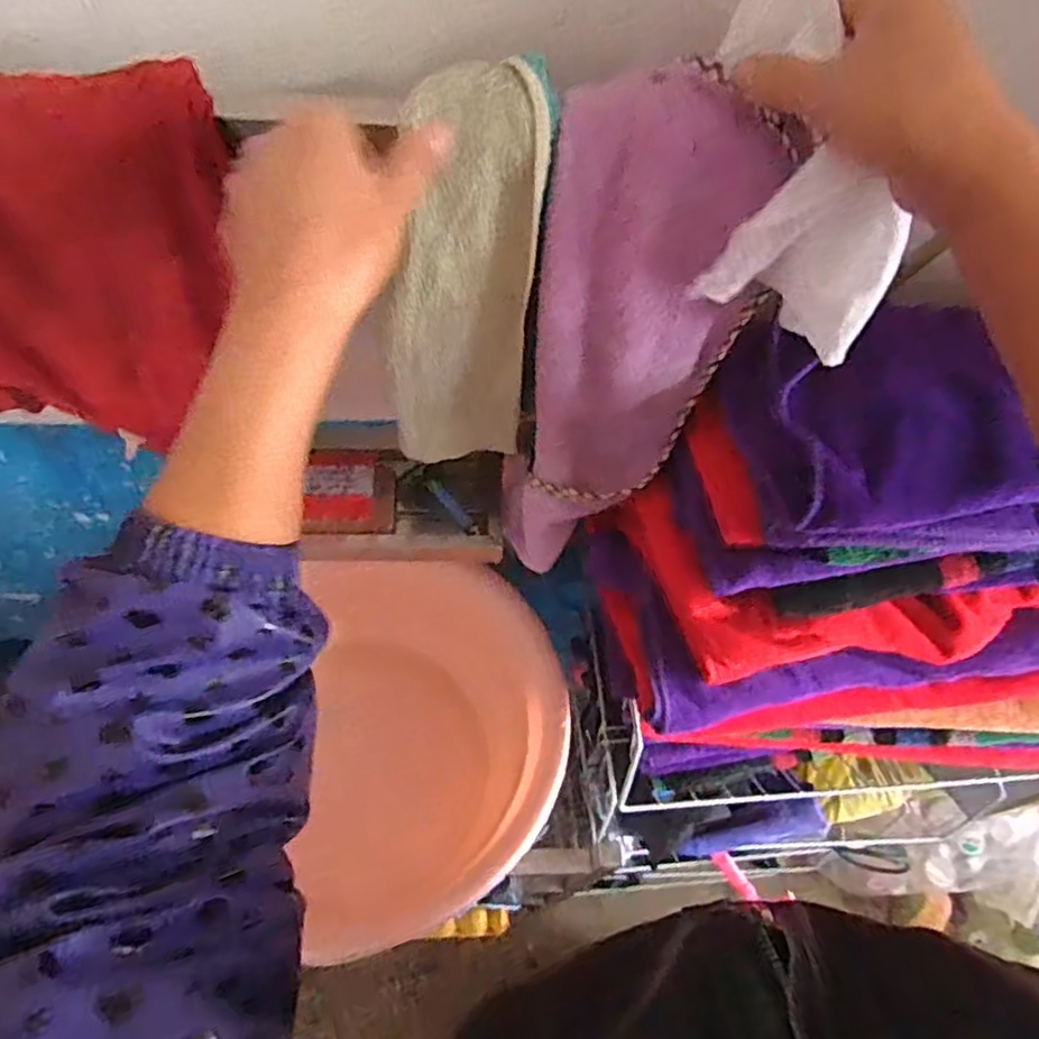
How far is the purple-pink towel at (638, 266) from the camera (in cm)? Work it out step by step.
Edge pixels: (708, 66), (533, 571)
Actual size: about 31.9 cm
Size in the image = sqrt((708 - 533)^2 + (571 - 66)^2) = 534 px
Focal length: about 720 px
Distance = focal length * actual size / size in the image = 720 * 31.9 / 534 = 43.0 cm
